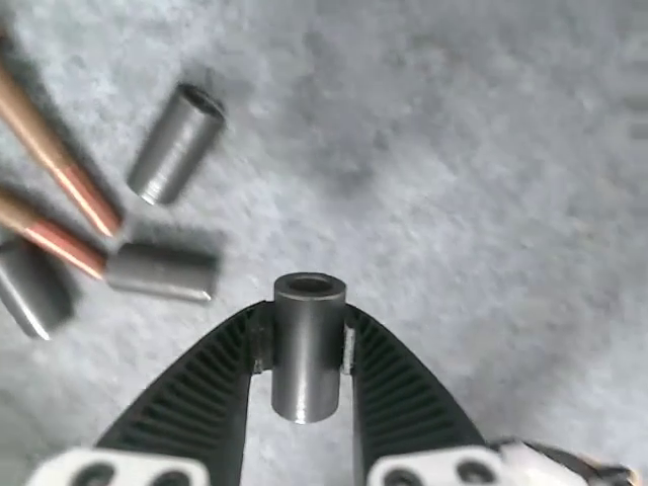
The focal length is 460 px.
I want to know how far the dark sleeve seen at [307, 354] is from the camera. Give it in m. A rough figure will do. ~0.12 m
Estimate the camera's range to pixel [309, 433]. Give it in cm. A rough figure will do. ~21 cm
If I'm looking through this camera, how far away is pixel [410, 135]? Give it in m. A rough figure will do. ~0.14 m
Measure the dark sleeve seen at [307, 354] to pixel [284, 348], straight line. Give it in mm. ~6 mm
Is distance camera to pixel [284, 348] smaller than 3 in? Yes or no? No
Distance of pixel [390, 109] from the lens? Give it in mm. ~141 mm
